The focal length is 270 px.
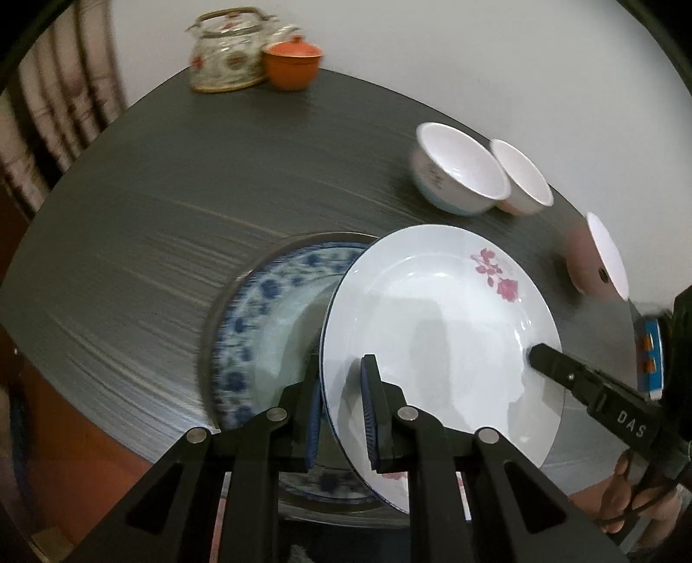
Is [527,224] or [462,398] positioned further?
[527,224]

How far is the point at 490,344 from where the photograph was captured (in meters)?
0.156

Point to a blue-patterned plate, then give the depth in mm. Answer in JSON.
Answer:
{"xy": [264, 329], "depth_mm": 165}

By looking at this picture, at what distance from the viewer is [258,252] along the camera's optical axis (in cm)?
19.5

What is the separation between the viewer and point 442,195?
0.727 feet

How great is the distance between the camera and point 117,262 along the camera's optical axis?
0.526ft

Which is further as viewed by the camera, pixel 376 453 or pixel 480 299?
pixel 480 299

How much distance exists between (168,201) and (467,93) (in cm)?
47.8

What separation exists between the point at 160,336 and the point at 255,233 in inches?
4.27

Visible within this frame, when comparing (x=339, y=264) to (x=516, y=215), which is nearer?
(x=339, y=264)

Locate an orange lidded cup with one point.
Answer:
[292,65]

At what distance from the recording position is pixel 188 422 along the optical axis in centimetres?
13.8

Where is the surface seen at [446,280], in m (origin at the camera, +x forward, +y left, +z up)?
(0.157, -0.063, 0.008)

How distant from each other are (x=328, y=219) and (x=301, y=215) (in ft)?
0.077

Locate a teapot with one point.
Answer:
(225,56)

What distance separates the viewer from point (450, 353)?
147mm

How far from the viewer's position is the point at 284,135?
0.835 ft

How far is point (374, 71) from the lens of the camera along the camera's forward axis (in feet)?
1.130

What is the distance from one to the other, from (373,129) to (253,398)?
1.075 ft

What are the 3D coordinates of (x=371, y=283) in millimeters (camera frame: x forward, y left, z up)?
(130, -13, 5)
